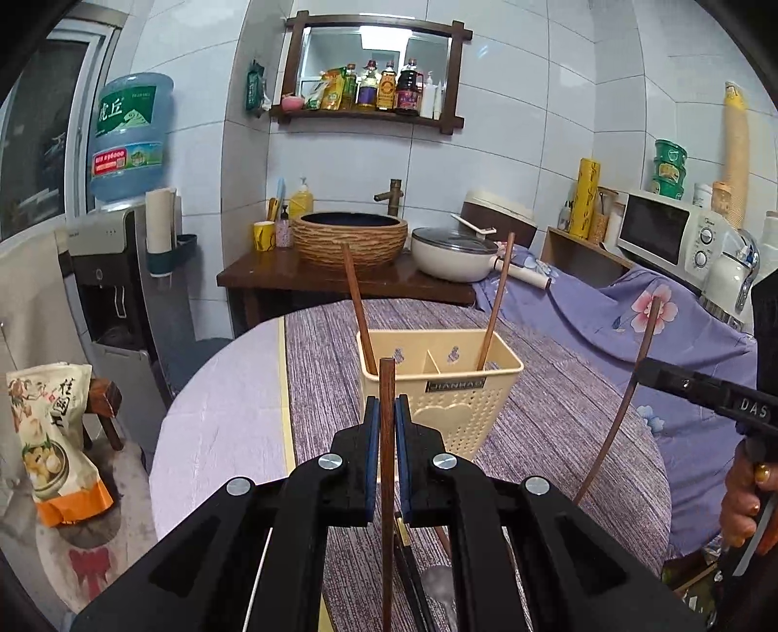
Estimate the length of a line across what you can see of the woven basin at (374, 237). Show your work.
Actual size ~ 34.4 cm
Edges: (294, 239), (405, 239)
Apparent size = 405 - 294 = 111 px
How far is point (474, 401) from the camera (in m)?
0.250
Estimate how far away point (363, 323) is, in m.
0.263
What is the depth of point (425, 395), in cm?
23.4
